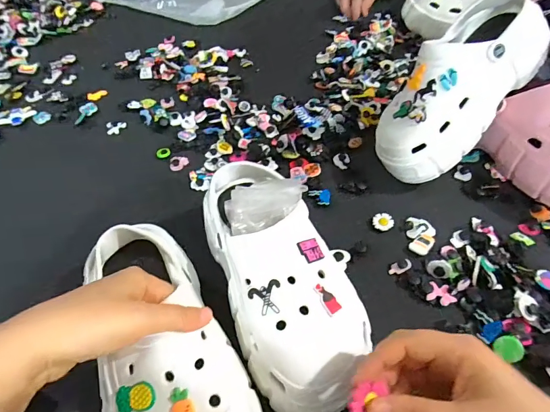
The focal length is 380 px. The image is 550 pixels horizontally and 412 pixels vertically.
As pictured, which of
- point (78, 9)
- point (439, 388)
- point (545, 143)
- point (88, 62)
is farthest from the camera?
point (78, 9)

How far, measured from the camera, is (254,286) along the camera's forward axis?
307 mm

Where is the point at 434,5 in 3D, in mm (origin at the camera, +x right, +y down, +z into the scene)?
(292, -368, 691)

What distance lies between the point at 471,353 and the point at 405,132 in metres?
0.274

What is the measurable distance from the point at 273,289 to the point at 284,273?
0.059 feet

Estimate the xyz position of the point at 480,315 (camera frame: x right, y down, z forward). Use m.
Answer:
(0.203, 0.108, 0.373)

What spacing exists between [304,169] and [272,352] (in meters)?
0.278

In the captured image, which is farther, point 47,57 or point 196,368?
point 47,57

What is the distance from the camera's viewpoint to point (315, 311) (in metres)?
0.306

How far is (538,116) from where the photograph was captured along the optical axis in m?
0.441

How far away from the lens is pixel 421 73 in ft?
1.442

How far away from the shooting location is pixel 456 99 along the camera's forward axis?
431mm

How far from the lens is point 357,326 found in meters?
0.308

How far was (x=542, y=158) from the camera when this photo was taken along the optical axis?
0.433m

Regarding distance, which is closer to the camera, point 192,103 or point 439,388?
point 439,388

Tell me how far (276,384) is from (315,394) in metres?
0.032

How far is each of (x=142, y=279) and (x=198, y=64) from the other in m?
0.521

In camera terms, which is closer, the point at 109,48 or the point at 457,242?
the point at 457,242

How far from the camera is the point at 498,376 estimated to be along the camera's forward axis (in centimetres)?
22.8

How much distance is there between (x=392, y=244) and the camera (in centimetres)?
43.8

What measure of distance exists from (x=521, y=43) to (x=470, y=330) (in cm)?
33.1

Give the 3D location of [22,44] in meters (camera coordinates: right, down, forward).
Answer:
(-0.515, -0.330, 0.770)

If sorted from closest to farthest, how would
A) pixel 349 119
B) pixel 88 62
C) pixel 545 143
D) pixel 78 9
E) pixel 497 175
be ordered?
pixel 545 143 < pixel 497 175 < pixel 349 119 < pixel 88 62 < pixel 78 9
